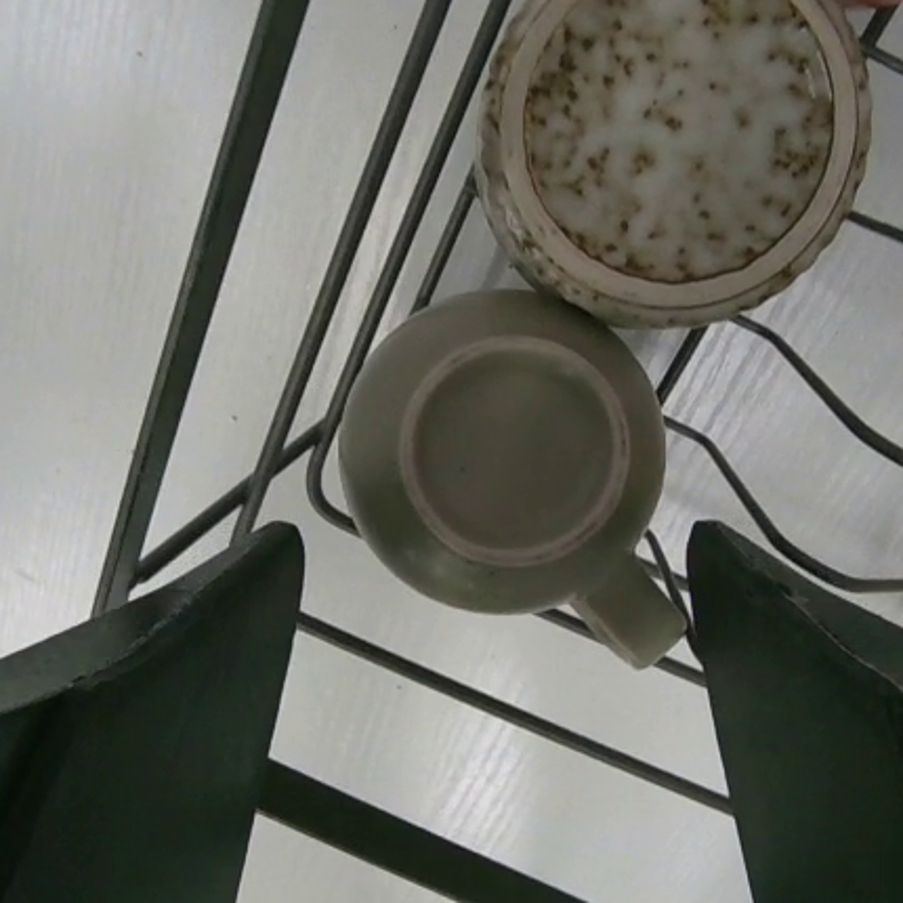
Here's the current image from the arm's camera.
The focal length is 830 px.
teleop here, will the grey-olive cup at (496, 448) fit between the pads at 2.8cm open?
[A] No
[B] Yes
-> [A]
What is the true 3D distance from the speckled grey cup at (675, 114) to the grey-olive cup at (496, 448)?
[A] 2.5cm
[B] 6.6cm
[C] 4.1cm
[D] 10.6cm
-> [B]
